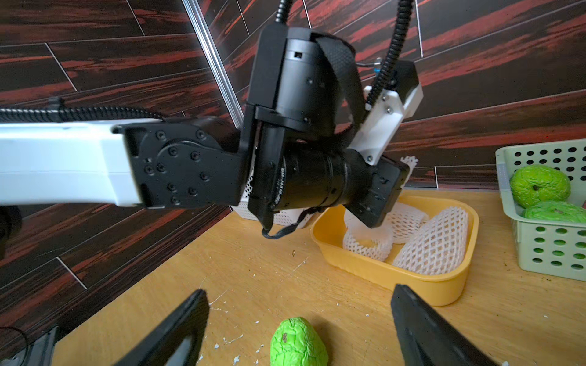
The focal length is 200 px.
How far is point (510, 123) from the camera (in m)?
0.366
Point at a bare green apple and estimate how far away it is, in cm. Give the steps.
Location: (298, 342)
Edge pixels: (270, 341), (322, 341)
Size in pixels = 322 - 270 = 52 px
Actual size: about 6.2 cm
Depth = focal length * actual size / size in pixels = 200 * 6.2 / 52 = 23.8 cm
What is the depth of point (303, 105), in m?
0.136
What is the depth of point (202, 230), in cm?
80.1
